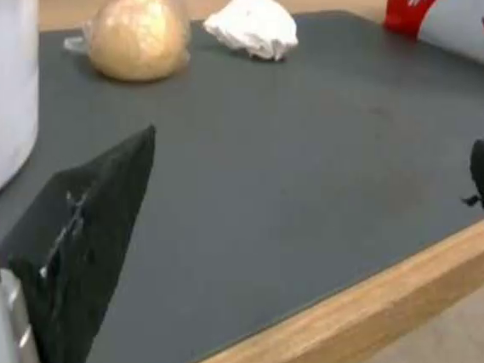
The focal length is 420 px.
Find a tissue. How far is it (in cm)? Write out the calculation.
Position in the image: (255, 25)
Endpoints: (227, 4), (286, 52)
Size in the image = sqrt((286 - 227)^2 + (52 - 4)^2) = 76 px
Physical size ≈ 7.7 cm
Depth = focal length * physical size / size in the image = 420 * 7.7 / 76 = 42.6 cm
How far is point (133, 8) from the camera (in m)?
0.34
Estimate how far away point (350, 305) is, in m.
0.19
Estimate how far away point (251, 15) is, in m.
0.43
